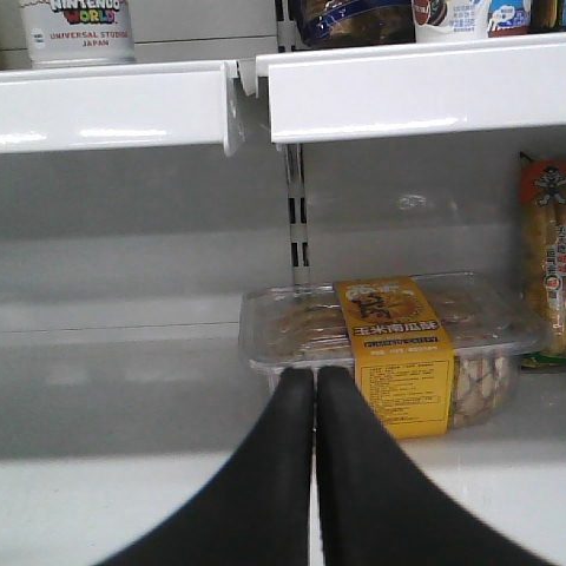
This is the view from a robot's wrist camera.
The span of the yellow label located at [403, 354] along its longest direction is 0.144 m.
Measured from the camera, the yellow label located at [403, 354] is 0.425 m away.
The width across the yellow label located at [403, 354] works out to 0.072 m.
